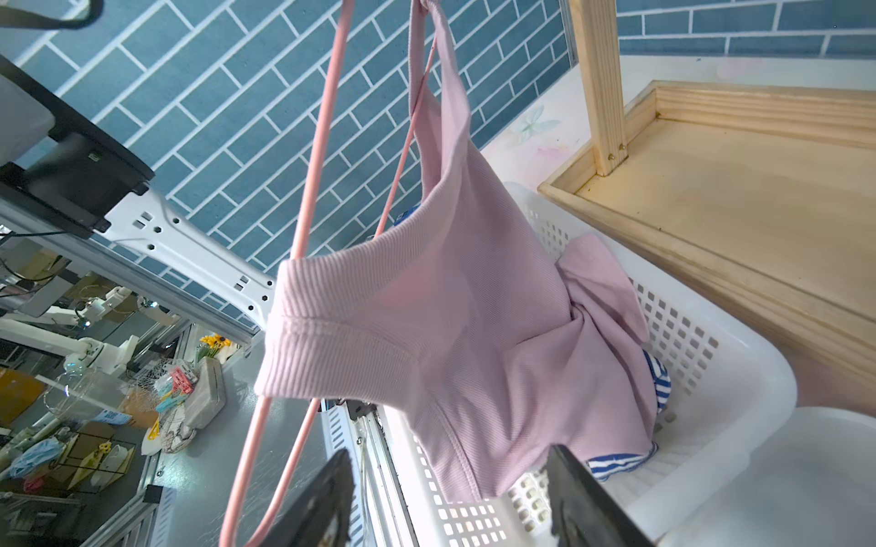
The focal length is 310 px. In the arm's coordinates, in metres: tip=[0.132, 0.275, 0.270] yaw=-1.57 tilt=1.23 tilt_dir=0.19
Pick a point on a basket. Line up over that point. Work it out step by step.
Basket: pixel (778, 379)
Spot straight below the gripper: (578, 534)
Offset right in the picture ≈ 0.145 m
Offset up in the picture ≈ 0.059 m
Picture right, in the arm's axes = (cos(yaw), sin(yaw)) = (cos(-1.57), sin(-1.57)) = (0.001, -1.000)
Picture up, in the arm's axes = (-sin(yaw), cos(yaw)) = (1.000, 0.001)
Move = offset right × picture right + offset up × picture up = 0.145 × (0.001, -1.000) + 0.059 × (1.000, 0.001) = (0.059, -0.145) m
Target = tip + move = (0.132, 0.275) + (0.059, -0.145) = (0.191, 0.130) m
Length of the move = √(0.059² + (-0.145)²) = 0.157 m
Lined up already (within 0.02 m)? 0.157 ≥ 0.02, so no
